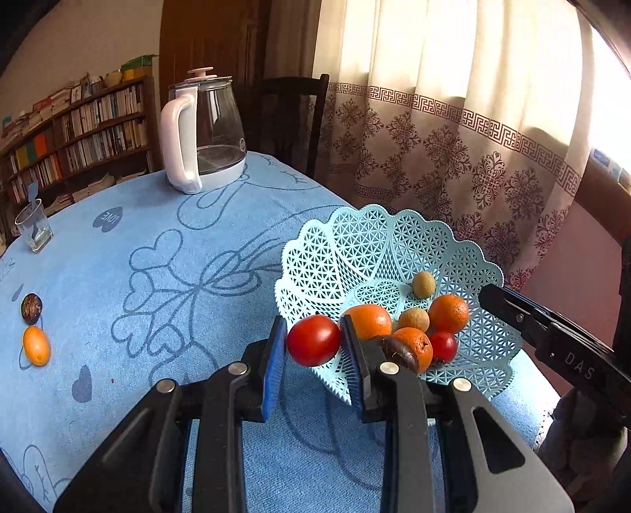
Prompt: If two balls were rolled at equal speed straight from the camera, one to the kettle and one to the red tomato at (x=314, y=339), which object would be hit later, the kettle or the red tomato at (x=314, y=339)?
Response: The kettle.

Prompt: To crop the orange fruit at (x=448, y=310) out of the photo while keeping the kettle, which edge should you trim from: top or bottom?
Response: Bottom.

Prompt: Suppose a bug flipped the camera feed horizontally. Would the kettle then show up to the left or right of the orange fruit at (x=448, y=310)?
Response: Right.

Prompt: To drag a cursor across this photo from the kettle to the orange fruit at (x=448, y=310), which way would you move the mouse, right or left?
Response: Right.

